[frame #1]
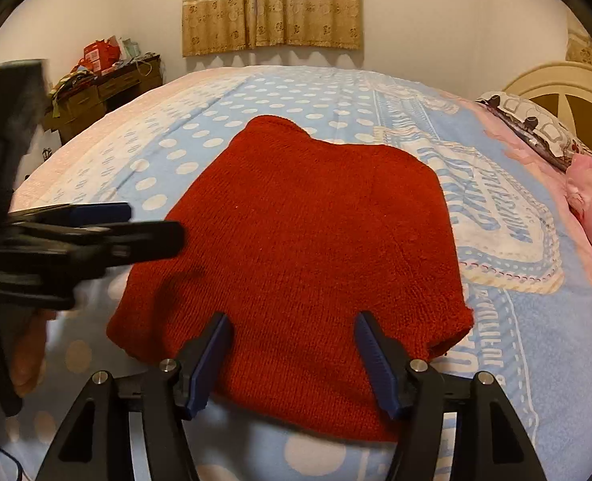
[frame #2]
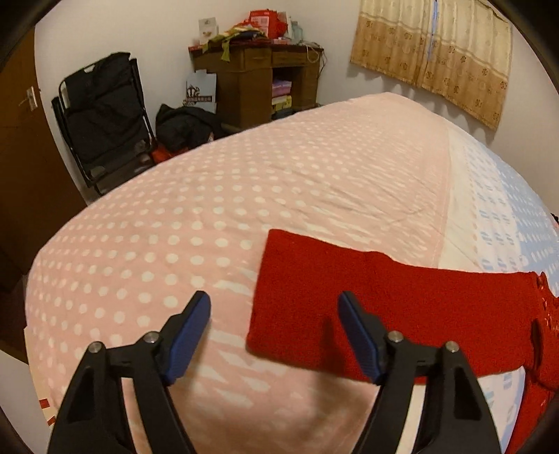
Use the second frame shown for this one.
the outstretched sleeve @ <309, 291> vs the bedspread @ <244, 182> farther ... the bedspread
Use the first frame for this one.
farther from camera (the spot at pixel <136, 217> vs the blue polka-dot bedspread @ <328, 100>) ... the blue polka-dot bedspread @ <328, 100>
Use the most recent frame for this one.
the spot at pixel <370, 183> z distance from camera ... 24.2 cm
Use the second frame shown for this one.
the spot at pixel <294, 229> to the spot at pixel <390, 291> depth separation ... 4.3 cm
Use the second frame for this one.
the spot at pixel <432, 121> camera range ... 58.1 cm
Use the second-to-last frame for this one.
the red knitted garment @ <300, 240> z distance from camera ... 15.5 cm
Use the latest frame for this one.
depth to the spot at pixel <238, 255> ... 16.3 cm
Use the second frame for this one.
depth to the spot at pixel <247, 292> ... 14.4 cm
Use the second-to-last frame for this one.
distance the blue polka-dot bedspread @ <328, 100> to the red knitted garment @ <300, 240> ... 44.6 cm
